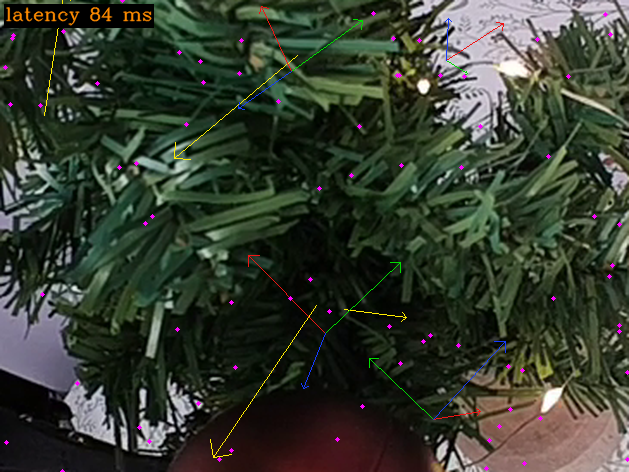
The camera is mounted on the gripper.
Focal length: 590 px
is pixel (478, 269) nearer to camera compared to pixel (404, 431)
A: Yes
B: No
B: No
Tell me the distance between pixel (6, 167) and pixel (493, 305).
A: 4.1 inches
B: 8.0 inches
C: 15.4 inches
A: 4.1 inches
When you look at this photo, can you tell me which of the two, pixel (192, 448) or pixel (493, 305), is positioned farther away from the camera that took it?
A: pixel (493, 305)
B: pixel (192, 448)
A: pixel (493, 305)
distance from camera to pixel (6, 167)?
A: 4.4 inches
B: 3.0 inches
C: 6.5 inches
A: 4.4 inches
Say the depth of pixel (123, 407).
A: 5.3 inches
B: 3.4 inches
A: 5.3 inches
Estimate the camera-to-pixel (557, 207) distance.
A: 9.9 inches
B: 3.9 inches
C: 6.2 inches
B: 3.9 inches
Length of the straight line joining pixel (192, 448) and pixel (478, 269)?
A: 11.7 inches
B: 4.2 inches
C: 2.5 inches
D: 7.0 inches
C: 2.5 inches
